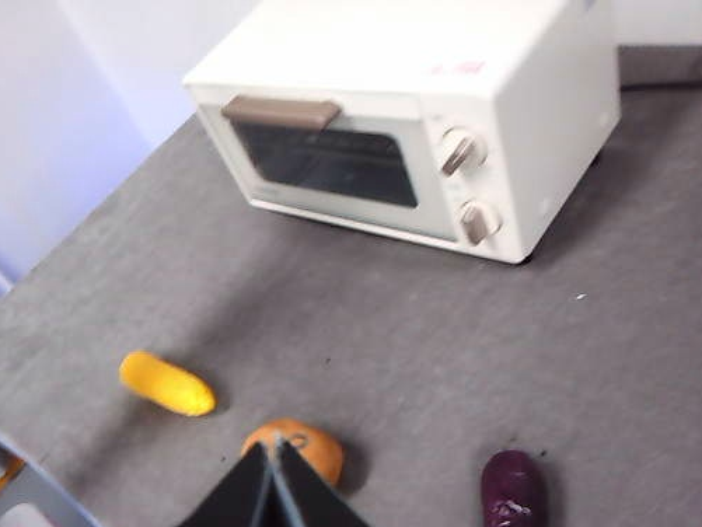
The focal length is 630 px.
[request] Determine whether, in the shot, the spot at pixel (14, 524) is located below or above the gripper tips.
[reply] below
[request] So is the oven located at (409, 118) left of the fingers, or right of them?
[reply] right
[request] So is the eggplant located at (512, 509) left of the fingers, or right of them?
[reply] right
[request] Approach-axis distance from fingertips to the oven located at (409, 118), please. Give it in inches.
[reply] around 17in
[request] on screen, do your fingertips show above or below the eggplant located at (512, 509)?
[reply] above
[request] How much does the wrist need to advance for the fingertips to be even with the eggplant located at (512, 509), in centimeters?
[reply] around 24cm
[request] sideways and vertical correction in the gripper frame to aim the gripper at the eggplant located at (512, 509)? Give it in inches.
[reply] right by 6in, down by 8in
